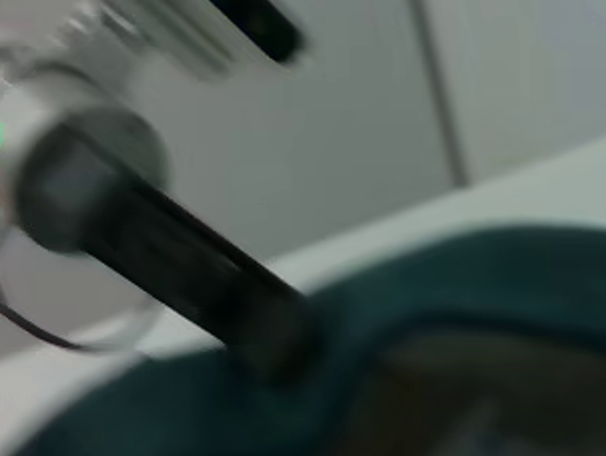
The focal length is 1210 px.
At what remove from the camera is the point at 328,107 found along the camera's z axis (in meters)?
1.520

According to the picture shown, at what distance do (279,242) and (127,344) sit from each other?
32.78 inches

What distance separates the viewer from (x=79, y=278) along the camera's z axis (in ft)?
5.263

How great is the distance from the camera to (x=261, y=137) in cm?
152.9

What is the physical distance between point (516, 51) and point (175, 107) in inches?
18.47

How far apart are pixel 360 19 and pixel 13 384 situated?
820mm

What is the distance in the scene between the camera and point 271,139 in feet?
5.026

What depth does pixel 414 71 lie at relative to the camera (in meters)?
1.515

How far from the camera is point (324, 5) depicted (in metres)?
1.461

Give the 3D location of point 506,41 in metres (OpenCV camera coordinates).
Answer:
(0.205, -0.189, 1.218)

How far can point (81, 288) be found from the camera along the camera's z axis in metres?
1.611

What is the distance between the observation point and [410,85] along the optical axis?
152.1 cm

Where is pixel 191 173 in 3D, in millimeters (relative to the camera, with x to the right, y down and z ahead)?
(-138, -67, 1544)

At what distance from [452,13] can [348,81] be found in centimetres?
19.8

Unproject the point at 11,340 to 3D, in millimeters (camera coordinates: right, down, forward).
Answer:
(-385, 151, 1672)

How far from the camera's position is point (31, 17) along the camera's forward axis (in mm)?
1435
